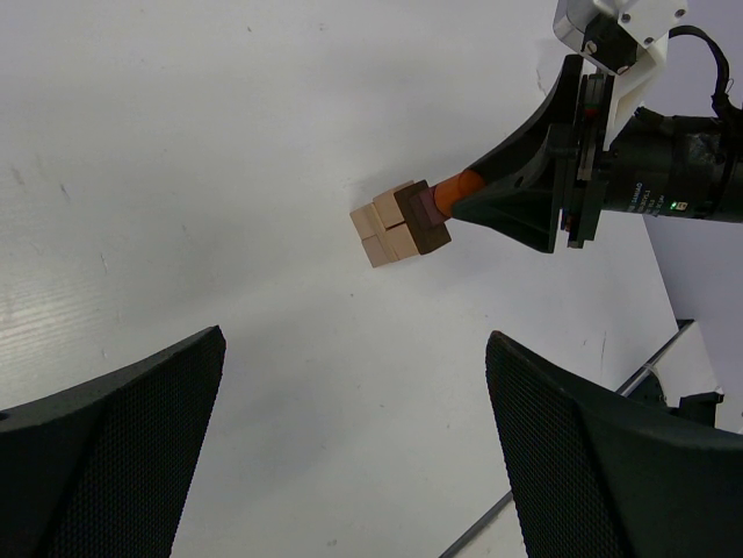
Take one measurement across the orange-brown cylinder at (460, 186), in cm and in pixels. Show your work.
Real size ≈ 3.8 cm
Endpoints: (437, 206), (475, 173)
Apparent size = sqrt((475 - 437)^2 + (206 - 173)^2) = 50 px
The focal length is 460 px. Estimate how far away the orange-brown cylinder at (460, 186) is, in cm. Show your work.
Distance from the camera = focal length * real size / apparent size = 460 * 3.8 / 50 = 35.0 cm
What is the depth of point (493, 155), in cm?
33.1
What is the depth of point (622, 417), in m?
0.08
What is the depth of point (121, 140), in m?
0.35
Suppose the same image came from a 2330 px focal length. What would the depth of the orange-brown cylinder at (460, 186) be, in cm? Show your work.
Distance from the camera = focal length * real size / apparent size = 2330 * 3.8 / 50 = 177.1 cm
